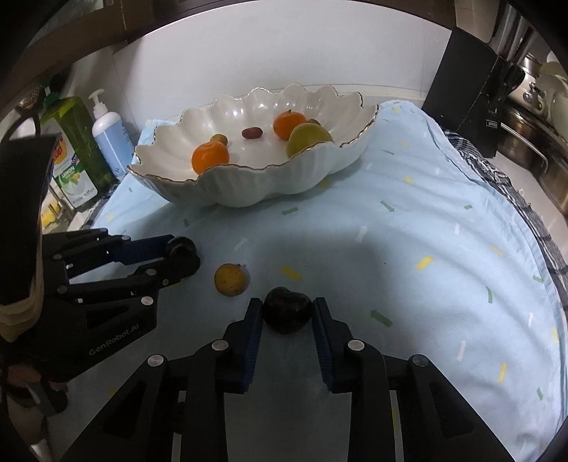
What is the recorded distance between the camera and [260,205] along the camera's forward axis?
7.87 inches

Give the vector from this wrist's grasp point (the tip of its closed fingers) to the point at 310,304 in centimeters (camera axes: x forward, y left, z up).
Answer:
(-1.3, -1.1, 0.4)

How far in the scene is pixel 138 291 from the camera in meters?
0.104

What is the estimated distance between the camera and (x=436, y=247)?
147mm

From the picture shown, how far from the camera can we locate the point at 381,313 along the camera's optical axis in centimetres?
12.4

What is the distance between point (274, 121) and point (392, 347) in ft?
0.939

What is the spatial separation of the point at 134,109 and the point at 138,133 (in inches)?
2.06

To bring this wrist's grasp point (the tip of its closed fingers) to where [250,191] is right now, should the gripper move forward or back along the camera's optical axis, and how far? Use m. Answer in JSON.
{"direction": "forward", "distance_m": 0.023}

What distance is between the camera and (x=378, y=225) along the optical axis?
169 millimetres

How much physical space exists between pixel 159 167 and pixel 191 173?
43 mm

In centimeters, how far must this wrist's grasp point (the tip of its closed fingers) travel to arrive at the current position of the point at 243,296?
3.5

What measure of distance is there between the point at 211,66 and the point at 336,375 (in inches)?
16.57

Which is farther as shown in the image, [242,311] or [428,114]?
[428,114]

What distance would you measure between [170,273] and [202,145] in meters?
0.159

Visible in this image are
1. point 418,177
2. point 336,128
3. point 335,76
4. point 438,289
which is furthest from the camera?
point 335,76

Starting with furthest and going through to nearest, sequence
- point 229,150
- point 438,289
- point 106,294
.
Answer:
point 229,150
point 438,289
point 106,294

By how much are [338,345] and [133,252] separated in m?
0.157

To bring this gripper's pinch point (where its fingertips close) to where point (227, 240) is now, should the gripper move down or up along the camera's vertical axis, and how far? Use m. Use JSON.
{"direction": "up", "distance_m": 0.040}

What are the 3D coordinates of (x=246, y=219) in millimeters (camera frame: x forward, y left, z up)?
(191, 36, 22)

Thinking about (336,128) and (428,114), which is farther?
(428,114)

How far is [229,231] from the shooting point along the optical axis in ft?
0.605

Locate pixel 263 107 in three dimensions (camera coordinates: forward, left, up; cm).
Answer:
(30.4, 3.8, 22.1)

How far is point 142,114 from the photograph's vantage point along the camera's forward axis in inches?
11.37

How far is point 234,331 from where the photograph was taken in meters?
0.087

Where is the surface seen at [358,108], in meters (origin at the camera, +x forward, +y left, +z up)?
(0.215, -0.085, 0.163)

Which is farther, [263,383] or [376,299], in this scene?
[376,299]

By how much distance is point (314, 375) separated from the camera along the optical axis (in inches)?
4.21
